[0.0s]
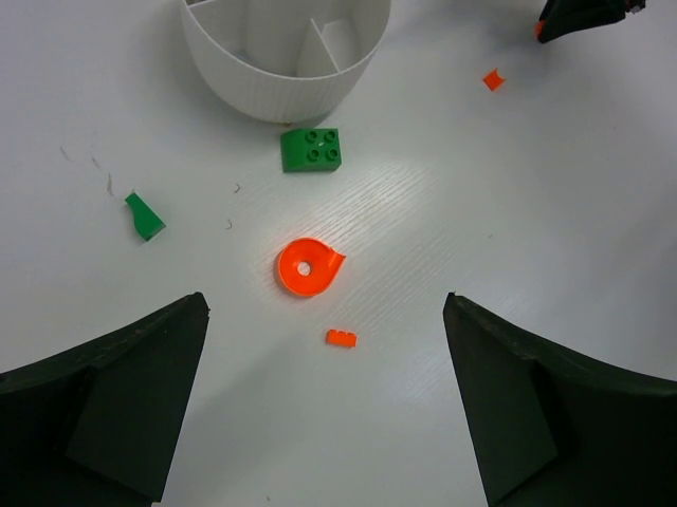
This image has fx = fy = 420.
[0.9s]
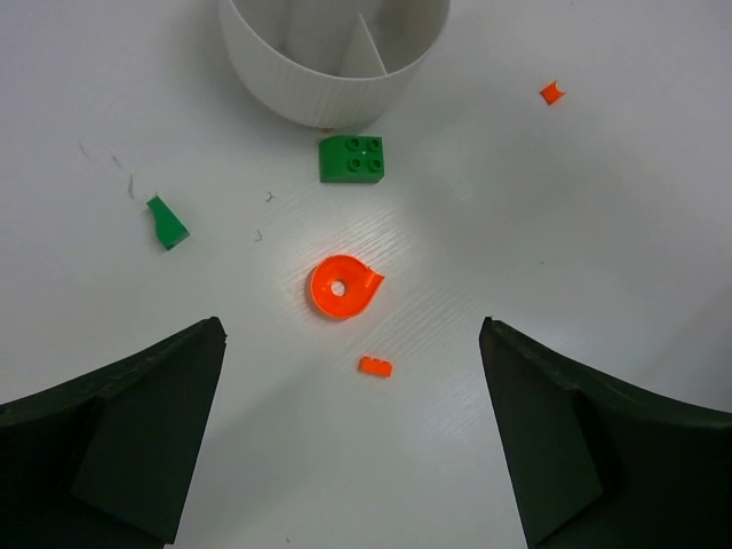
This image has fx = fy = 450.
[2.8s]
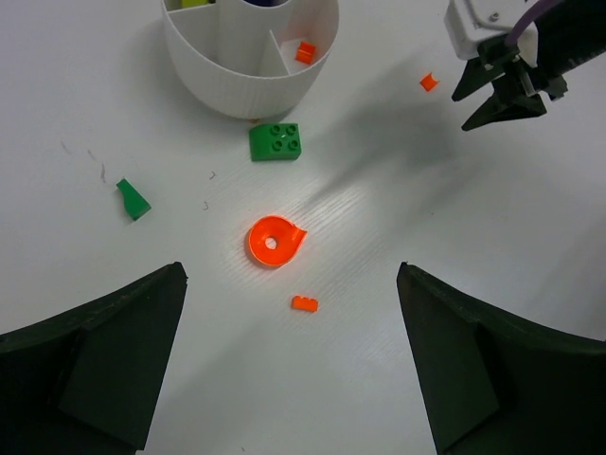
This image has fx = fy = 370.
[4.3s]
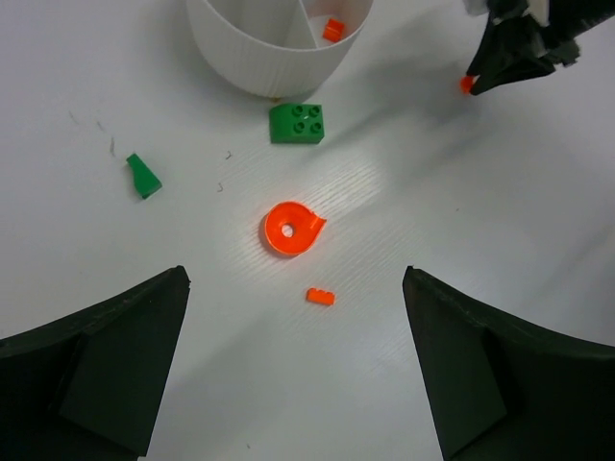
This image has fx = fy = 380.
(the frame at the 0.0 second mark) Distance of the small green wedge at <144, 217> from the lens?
12.3 inches.
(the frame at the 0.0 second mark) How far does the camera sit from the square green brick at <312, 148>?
13.6 inches.
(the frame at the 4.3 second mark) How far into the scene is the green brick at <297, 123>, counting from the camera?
13.5 inches.
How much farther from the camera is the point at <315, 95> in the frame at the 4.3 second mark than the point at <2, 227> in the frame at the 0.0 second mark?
3.0 inches.
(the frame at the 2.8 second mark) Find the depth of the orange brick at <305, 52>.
15.2 inches.
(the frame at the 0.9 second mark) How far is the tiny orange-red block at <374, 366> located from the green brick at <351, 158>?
6.3 inches.
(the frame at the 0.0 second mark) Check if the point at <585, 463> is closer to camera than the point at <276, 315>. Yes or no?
Yes.
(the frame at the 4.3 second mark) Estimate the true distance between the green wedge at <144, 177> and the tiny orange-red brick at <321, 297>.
7.1 inches.
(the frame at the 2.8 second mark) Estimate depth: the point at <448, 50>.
18.5 inches.
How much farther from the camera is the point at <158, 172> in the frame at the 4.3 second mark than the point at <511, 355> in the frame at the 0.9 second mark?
8.1 inches.
